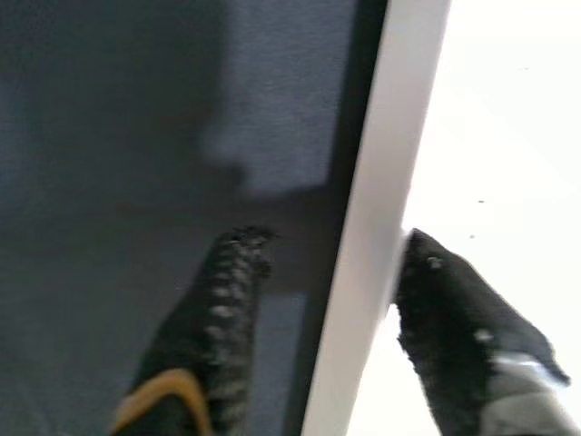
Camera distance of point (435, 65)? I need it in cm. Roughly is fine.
7

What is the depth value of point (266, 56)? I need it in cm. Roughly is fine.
11

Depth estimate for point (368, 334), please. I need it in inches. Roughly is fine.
3

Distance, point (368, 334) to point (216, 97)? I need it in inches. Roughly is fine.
3

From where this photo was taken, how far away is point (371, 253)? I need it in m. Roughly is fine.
0.08

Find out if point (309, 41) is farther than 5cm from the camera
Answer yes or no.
Yes.

